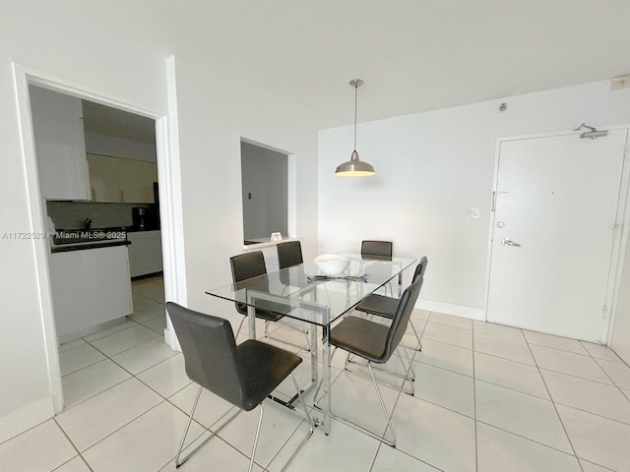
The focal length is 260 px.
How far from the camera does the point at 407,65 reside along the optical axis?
2.21m

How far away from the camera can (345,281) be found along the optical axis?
211cm

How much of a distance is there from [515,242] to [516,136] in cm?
114

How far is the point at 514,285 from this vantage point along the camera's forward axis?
2857 mm

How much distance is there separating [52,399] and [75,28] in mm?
2389

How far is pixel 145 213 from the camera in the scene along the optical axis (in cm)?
492

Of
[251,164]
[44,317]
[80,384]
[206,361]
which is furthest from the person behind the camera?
[251,164]

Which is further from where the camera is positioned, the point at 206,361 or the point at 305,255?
the point at 305,255

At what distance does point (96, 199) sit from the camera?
4.11 metres

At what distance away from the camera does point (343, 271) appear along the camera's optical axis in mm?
2242

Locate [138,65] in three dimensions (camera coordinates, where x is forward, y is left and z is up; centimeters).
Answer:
(199, 138, 133)

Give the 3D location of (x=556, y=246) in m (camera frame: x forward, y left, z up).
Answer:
(2.64, -2.50, -0.11)

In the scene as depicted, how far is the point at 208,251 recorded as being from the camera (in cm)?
248

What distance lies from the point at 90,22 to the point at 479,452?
11.7 ft

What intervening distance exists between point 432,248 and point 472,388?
1.73 metres

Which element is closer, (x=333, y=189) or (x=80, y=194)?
(x=80, y=194)

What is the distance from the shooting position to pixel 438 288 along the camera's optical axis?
3.28 m

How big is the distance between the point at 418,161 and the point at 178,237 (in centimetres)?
289

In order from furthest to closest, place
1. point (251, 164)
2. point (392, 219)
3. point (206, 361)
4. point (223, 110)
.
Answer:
point (251, 164), point (392, 219), point (223, 110), point (206, 361)

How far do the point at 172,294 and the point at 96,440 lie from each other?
3.59 ft

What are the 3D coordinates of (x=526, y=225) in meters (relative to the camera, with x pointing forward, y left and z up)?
(2.76, -2.28, 0.11)

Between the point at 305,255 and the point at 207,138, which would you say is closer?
the point at 207,138

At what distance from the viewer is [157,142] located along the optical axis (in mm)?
2215
